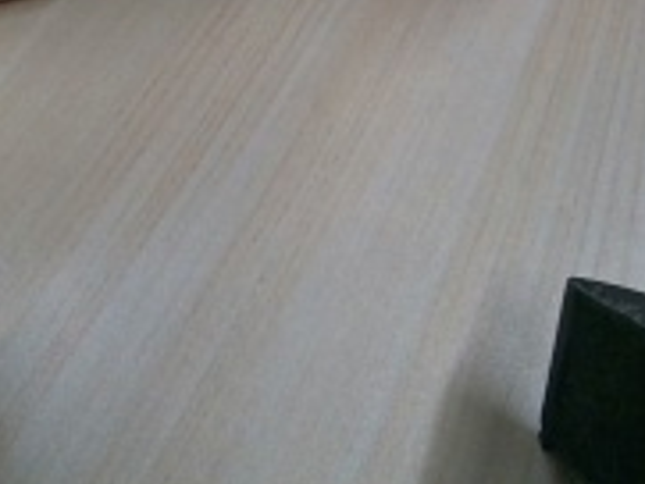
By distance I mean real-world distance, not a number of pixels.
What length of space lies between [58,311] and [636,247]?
8.9cm

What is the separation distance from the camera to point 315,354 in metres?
0.113

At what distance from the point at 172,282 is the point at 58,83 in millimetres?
43

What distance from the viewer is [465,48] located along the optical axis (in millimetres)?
147

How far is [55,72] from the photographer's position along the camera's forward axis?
129 mm

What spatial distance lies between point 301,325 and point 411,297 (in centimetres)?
1.7

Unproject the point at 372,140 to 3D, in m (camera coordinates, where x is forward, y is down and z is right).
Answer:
(0.133, -0.017, 0.008)

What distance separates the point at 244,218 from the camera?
0.122m

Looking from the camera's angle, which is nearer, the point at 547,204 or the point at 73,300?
the point at 73,300

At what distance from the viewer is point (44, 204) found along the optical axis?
0.383ft

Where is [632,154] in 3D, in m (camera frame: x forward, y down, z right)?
(0.140, -0.014, 0.050)

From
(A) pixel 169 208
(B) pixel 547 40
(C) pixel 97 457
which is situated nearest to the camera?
(C) pixel 97 457

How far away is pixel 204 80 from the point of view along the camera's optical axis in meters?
0.134

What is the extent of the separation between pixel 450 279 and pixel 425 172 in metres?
0.019

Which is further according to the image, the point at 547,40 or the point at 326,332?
the point at 547,40

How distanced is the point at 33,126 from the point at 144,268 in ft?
0.107

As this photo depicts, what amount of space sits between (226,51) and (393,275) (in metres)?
0.051

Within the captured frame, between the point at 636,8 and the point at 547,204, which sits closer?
the point at 547,204

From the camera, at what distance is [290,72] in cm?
13.7

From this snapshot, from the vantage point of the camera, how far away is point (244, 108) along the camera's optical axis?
5.20 inches

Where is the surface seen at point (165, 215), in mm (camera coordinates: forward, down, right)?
(119, -4, -25)

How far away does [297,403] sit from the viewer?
10.8 cm

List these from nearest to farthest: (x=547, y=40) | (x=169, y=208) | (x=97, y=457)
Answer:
(x=97, y=457)
(x=169, y=208)
(x=547, y=40)
